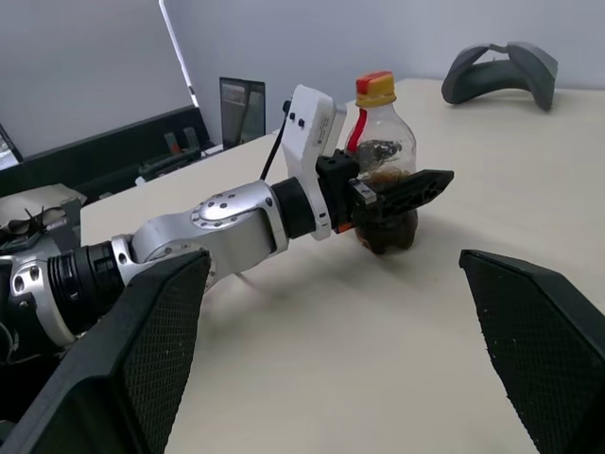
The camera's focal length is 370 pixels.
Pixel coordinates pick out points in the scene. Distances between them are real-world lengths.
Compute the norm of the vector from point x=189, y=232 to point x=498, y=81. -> About 60.7 centimeters.
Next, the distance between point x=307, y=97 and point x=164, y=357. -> About 22.1 centimeters.
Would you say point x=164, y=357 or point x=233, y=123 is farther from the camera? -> Point x=233, y=123.
